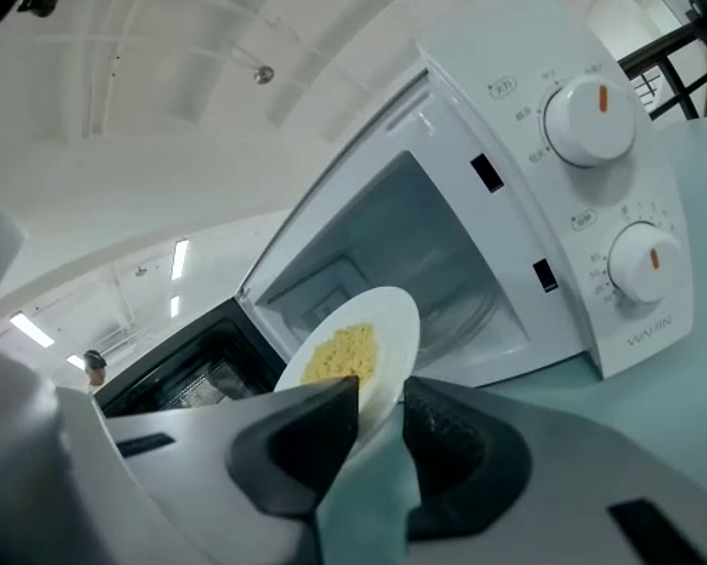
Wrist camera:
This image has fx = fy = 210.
Do you have the plate in sight? (Y/N)
Answer: Y.
Is the distance from the camera to the spot at (533, 230) greater than the distance to the spot at (430, 257)? (Y/N)
Answer: N.
Give an estimate of the distance between the spot at (546, 377) and the spot at (324, 209).
Answer: Approximately 9.9 inches.
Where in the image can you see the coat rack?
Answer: I'd need a view that shows the coat rack, and this one doesn't.
